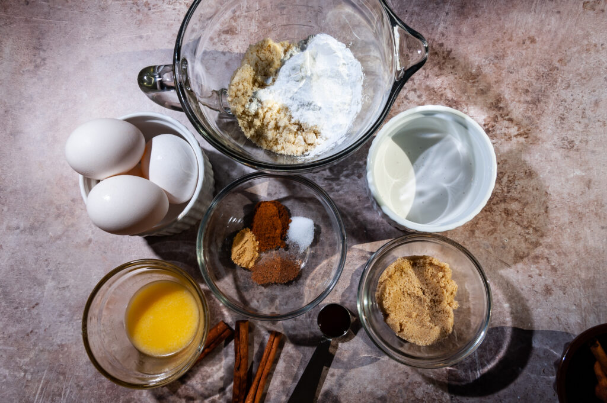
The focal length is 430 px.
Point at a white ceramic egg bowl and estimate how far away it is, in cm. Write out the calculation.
Position in the image: (204, 175)
Endpoints: (146, 112), (190, 226)
Size in the image = sqrt((190 - 146)^2 + (226 - 112)^2) = 122 px
Real size ≈ 8.7 cm
Distance from the camera = focal length * real size / size in the image = 430 * 8.7 / 122 = 30.7 cm
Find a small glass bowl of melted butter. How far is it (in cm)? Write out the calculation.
Position in the image: (145, 324)
Endpoints: (109, 379), (180, 268)
Size in the image = sqrt((180 - 109)^2 + (379 - 268)^2) = 132 px
Real size ≈ 9.8 cm
Distance from the camera = focal length * real size / size in the image = 430 * 9.8 / 132 = 31.9 cm
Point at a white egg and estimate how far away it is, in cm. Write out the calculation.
Position in the image: (126, 205)
Endpoints: (86, 205), (168, 204)
Size in the image = sqrt((168 - 86)^2 + (205 - 204)^2) = 82 px
Real size ≈ 5.2 cm
Distance from the camera = focal length * real size / size in the image = 430 * 5.2 / 82 = 27.3 cm
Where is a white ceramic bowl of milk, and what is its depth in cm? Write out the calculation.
Position in the image: (431, 168)
Endpoints: (370, 190), (493, 148)
Size in the image = sqrt((493 - 370)^2 + (190 - 148)^2) = 130 px
Real size ≈ 9.9 cm
Distance from the camera = focal length * real size / size in the image = 430 * 9.9 / 130 = 32.7 cm
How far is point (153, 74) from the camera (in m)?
0.268
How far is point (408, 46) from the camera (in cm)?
26.2
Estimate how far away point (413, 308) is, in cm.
32.1
